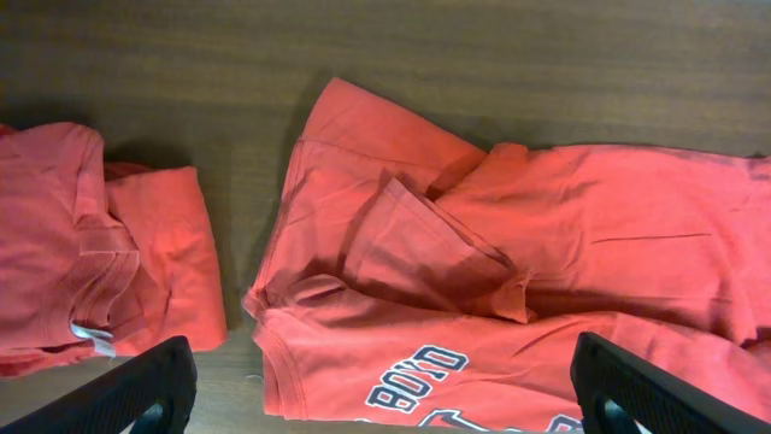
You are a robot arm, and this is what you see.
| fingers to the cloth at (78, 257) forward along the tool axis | 22 centimetres. |
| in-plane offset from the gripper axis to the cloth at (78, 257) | Left by 27 centimetres and down by 11 centimetres. |
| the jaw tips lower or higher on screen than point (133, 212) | Lower. |
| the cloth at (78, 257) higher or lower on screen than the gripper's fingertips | Higher. |
